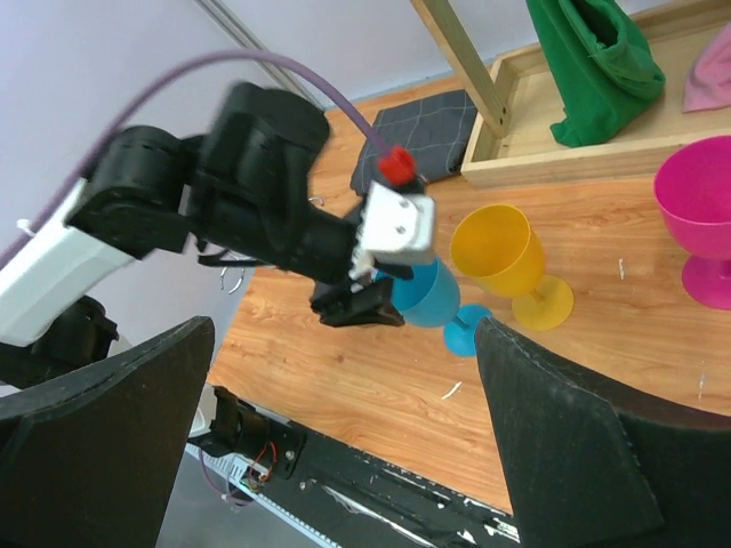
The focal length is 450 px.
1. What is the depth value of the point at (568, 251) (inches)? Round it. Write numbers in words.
Twenty-two inches
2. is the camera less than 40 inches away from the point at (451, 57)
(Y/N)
Y
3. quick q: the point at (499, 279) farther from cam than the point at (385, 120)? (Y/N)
N
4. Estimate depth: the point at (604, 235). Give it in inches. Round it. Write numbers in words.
Twenty-one inches
